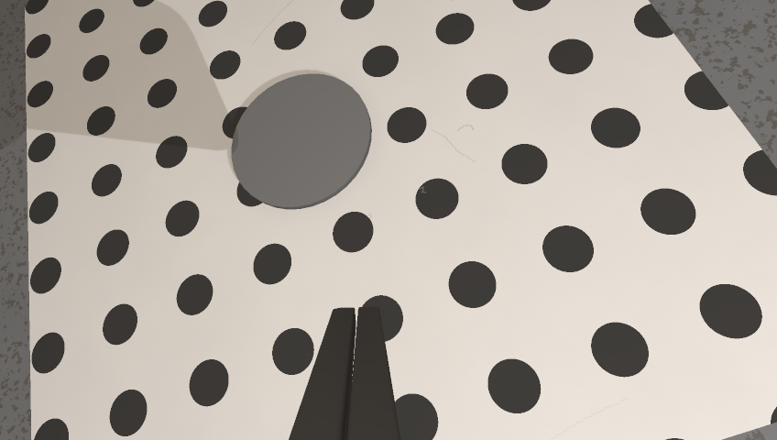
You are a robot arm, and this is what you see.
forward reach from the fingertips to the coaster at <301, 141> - 5.4 inches.
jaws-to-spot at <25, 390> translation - 7.7 inches left / 4.4 inches down / 2.8 inches forward.
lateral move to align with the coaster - 1.5 inches left.
